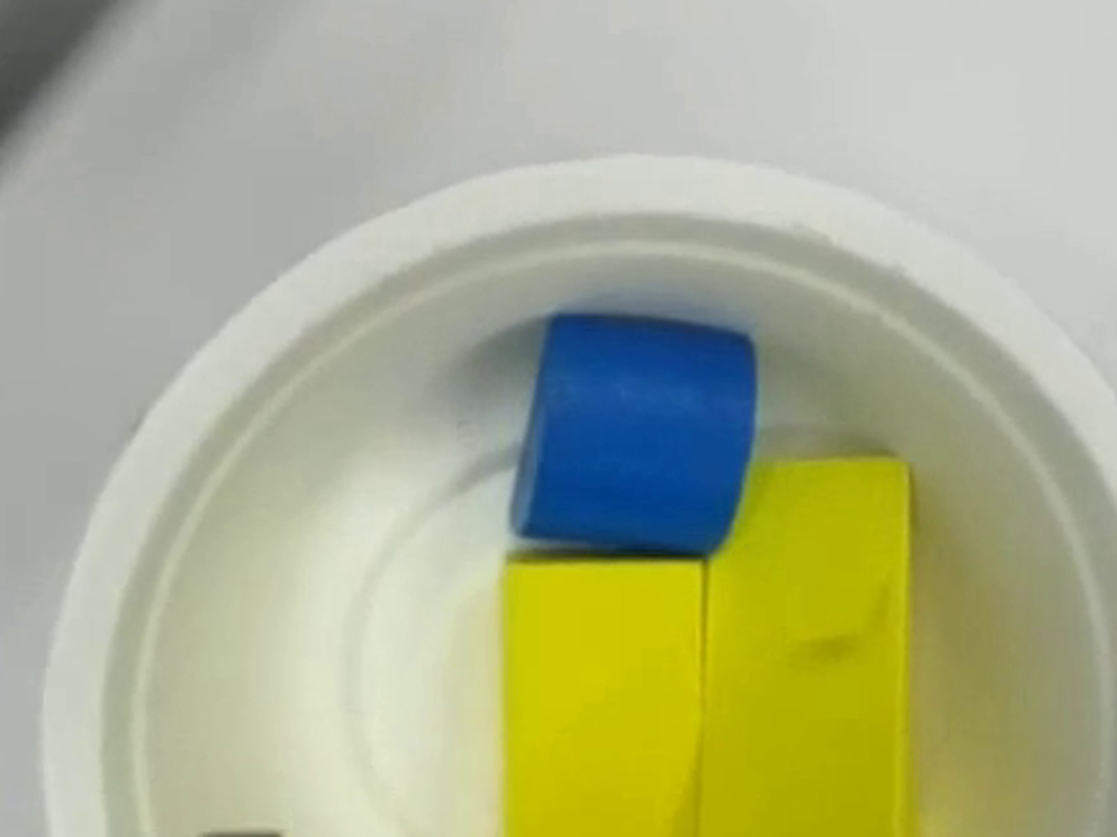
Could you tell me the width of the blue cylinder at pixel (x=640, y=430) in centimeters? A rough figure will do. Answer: 3cm
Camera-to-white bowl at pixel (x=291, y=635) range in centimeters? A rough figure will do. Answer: 29cm
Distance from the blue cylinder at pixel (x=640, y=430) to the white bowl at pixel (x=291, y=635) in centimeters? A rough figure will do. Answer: 6cm
